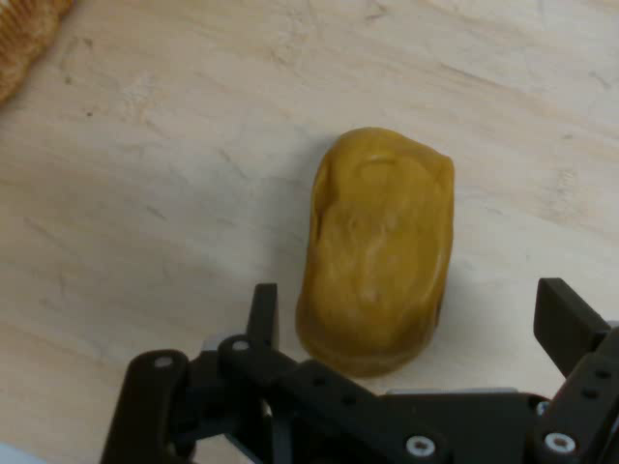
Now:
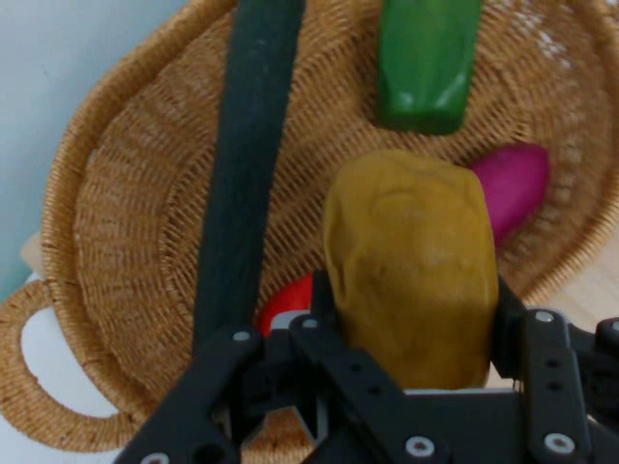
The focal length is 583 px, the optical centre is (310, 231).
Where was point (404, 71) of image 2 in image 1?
out of view
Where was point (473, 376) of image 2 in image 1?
moved
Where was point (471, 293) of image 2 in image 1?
moved
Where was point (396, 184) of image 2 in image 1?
moved
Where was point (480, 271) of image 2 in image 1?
moved
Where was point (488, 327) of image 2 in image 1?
moved
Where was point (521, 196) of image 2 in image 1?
out of view
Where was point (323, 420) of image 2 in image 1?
on the gripper
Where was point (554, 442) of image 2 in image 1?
on the gripper
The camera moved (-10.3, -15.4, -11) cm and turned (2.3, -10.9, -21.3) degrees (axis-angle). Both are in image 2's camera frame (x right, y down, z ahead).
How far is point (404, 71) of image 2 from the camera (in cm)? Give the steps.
Same point in image 1: out of view, so can't triangulate
Depth ≈ 34.7 cm
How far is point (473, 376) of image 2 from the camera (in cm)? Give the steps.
Same point in image 1: it moved, so can't triangulate
Depth ≈ 15.9 cm
